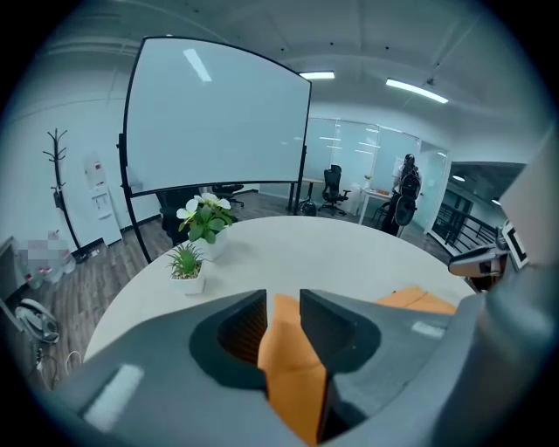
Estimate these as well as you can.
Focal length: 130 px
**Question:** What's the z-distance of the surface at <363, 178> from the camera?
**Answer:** The surface at <363, 178> sits about 9.6 ft away.

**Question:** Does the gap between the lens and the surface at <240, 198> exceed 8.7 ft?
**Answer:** yes

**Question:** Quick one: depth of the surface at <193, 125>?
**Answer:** I'd say 1.7 ft.

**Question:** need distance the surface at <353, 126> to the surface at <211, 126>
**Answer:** Looks like 11.6 ft.

